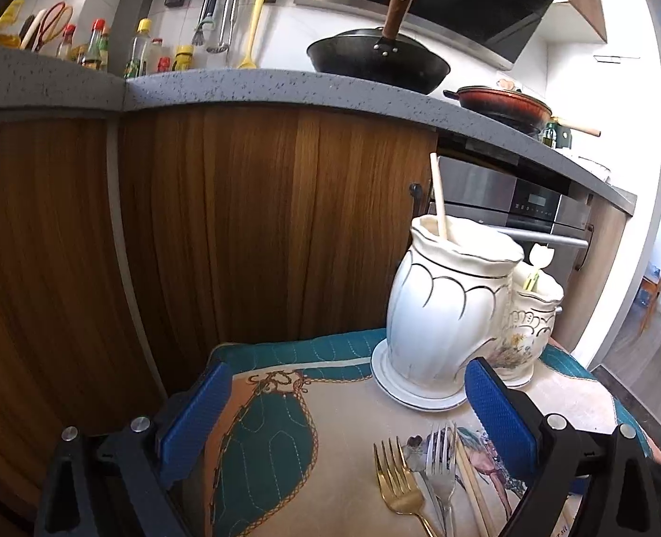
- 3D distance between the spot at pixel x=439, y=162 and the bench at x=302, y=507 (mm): 469
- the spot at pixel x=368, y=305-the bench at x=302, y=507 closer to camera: bench at x=302, y=507
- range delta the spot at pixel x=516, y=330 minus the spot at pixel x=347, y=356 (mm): -79
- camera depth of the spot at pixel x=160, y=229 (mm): 357
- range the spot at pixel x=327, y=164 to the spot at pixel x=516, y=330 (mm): 308
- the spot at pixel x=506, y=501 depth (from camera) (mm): 134
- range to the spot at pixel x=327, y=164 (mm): 382
